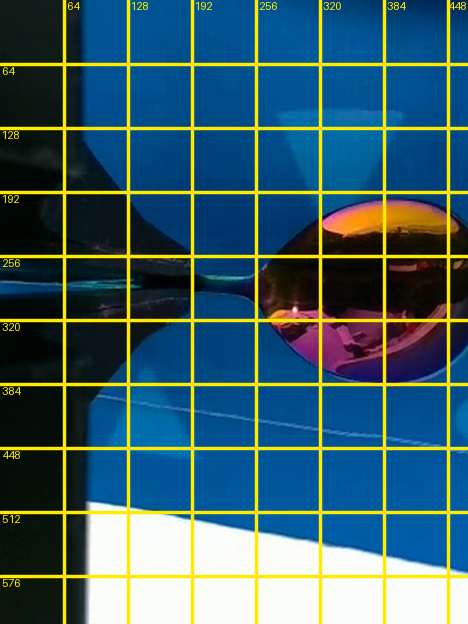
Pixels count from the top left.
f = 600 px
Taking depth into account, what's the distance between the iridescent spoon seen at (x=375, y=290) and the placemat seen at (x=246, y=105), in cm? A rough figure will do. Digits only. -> 6
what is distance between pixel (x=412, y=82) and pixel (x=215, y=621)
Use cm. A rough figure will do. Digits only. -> 20
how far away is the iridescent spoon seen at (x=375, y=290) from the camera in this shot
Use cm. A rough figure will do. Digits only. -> 12
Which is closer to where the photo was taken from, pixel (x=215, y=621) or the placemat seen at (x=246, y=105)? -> placemat seen at (x=246, y=105)
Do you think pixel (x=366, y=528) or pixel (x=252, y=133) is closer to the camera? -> pixel (x=252, y=133)
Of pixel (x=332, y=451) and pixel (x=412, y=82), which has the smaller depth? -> pixel (x=412, y=82)
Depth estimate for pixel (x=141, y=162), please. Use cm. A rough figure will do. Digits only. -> 17
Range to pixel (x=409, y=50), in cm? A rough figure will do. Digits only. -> 14
